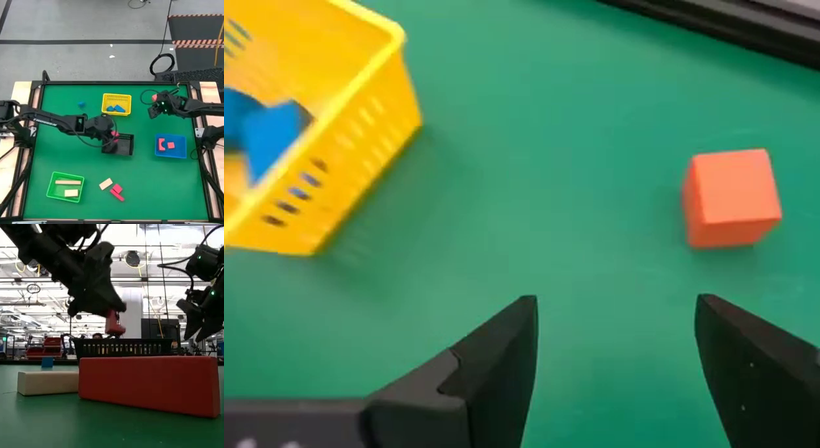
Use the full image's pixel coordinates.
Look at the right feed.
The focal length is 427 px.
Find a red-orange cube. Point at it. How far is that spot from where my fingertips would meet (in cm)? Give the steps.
Where the fingertips would meet: at (614, 311), depth ≈ 10.9 cm
Red-orange cube: at (730, 195), depth ≈ 16.5 cm
Ahead = object depth − fingertip depth = 16.5 − 10.9 = 5.6 cm
Right of the fingertips ≈ 5.0 cm
Down from the fingertips ≈ -3.5 cm
Straight-line distance = √(ahead² + right² + down²) = √(5.6² + 5.0² + (-3.5)²) = 8.3 cm
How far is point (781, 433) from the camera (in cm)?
6.9
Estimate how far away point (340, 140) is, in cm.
17.5
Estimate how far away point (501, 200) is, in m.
0.208
